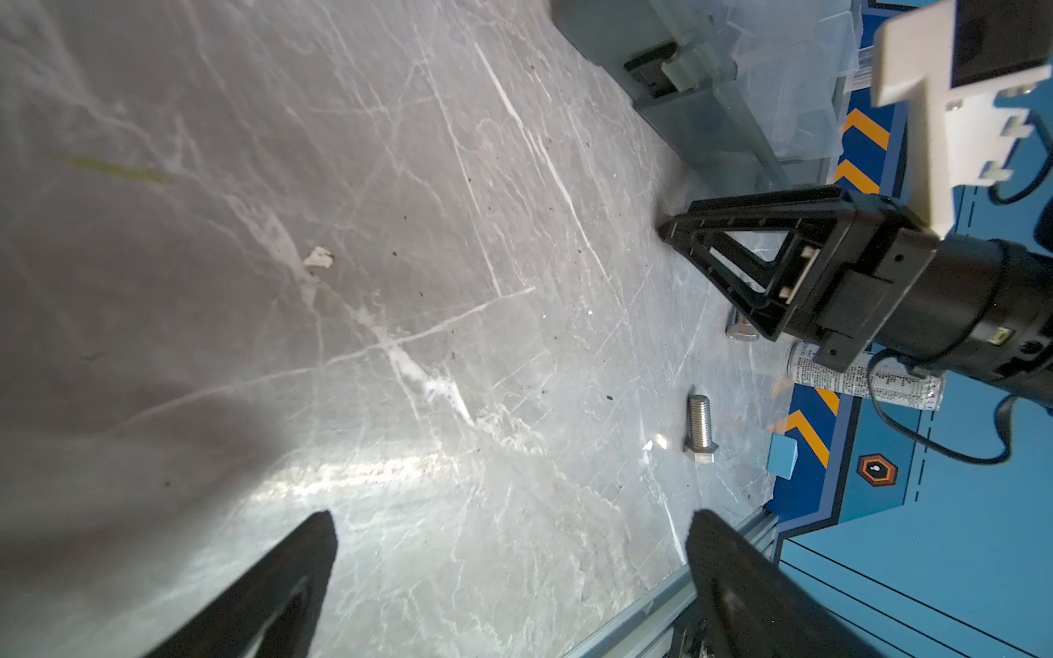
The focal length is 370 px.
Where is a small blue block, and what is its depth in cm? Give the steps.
Position in the image: (784, 446)
Edges: (779, 476), (786, 436)
Span in the image = √((786 - 779)² + (476 - 436)²) = 41 px
Real span ≈ 5.4 cm
Distance from the camera = focal length · real span / span in the image = 370 · 5.4 / 41 = 48.7 cm
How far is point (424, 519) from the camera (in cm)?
14.8
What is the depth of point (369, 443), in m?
0.13
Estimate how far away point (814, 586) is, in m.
0.60
